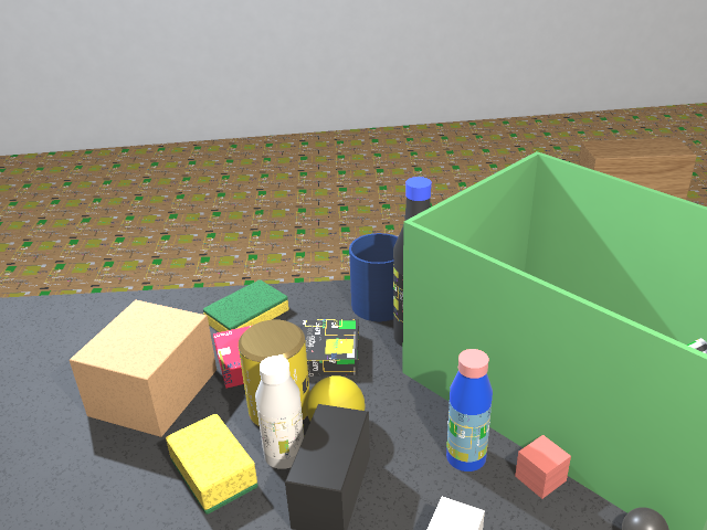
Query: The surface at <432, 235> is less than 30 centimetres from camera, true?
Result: nope
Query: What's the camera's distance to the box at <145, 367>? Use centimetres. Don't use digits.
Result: eighty centimetres
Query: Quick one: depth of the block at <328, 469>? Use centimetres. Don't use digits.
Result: sixty-nine centimetres
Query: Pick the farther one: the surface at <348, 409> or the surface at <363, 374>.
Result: the surface at <363, 374>
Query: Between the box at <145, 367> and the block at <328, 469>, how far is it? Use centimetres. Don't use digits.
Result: twenty-five centimetres
